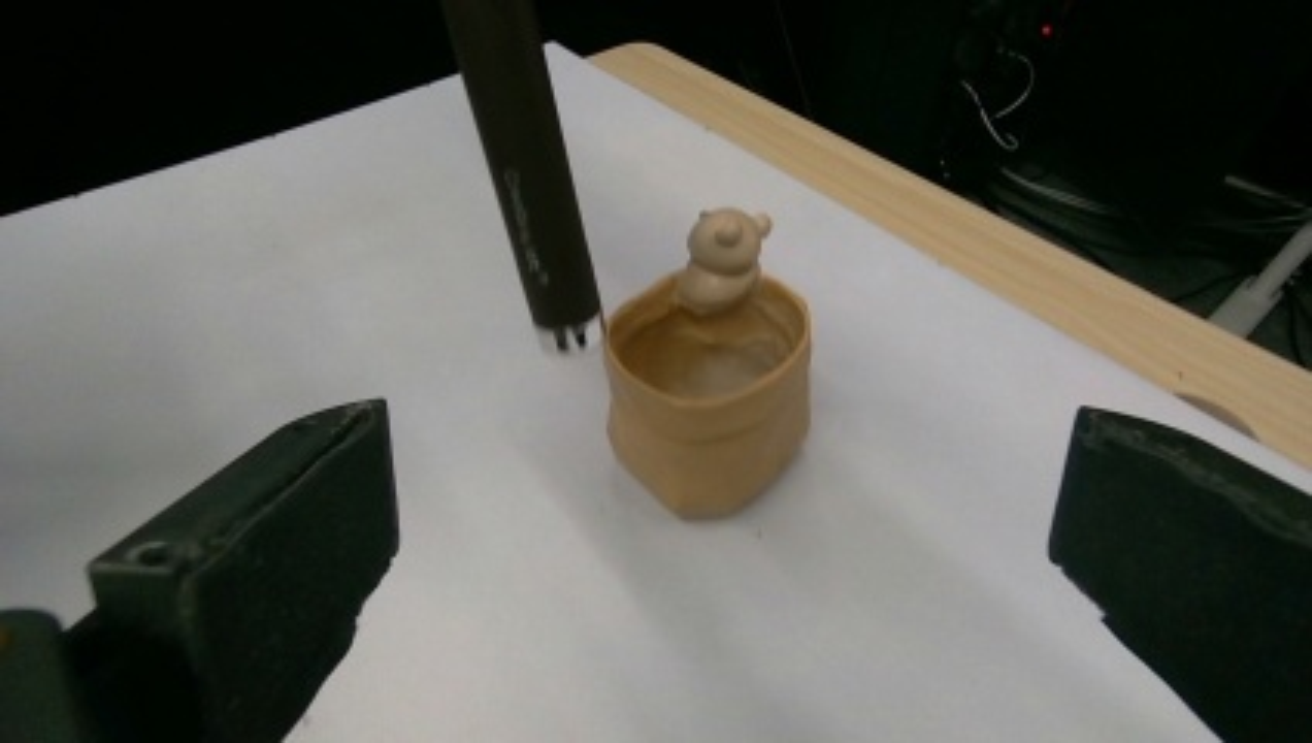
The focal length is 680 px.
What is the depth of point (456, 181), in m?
0.45
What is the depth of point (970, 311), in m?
0.36
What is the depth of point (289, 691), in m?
0.07
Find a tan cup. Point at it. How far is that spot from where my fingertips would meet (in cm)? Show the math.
Where the fingertips would meet: pixel (708, 410), depth ≈ 11.2 cm
Tan cup: pixel (707, 425), depth ≈ 22.7 cm
Forward = object depth - fingertip depth = 22.7 - 11.2 = 11.5 cm
Right of the fingertips ≈ 0.9 cm
Down from the fingertips ≈ 1.2 cm
Distance = sqrt(forward^2 + right^2 + down^2) = sqrt(11.5^2 + 0.9^2 + 1.2^2) = 11.6 cm
